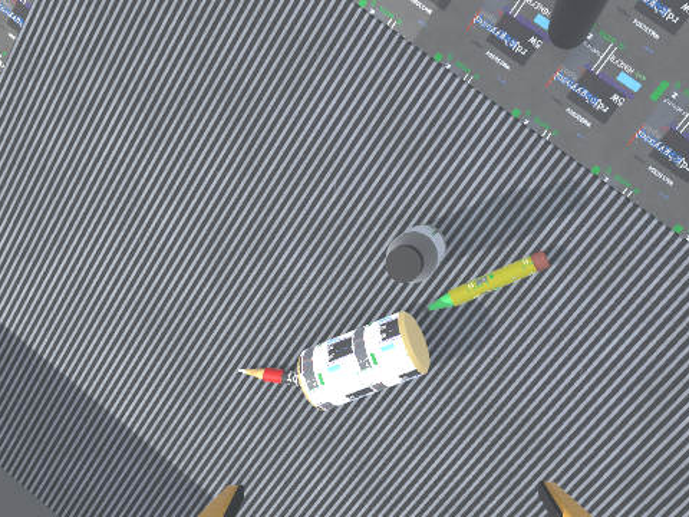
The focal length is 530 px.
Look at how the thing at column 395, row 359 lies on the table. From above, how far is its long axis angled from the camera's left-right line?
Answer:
26°
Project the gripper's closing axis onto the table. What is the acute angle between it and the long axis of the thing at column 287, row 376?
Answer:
3°
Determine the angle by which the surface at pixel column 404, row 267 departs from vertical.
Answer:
90°
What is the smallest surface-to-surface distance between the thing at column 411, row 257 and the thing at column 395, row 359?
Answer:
4.3 cm
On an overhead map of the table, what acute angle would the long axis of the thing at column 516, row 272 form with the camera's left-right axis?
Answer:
27°
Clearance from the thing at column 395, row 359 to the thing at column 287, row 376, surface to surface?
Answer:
1.0 cm
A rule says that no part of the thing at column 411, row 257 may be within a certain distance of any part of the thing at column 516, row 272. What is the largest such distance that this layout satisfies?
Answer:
2.9 cm
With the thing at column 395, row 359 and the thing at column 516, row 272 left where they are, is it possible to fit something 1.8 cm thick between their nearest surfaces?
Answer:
no
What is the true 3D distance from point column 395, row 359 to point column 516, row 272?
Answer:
14.3 cm
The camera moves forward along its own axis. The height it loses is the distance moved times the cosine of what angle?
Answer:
19°
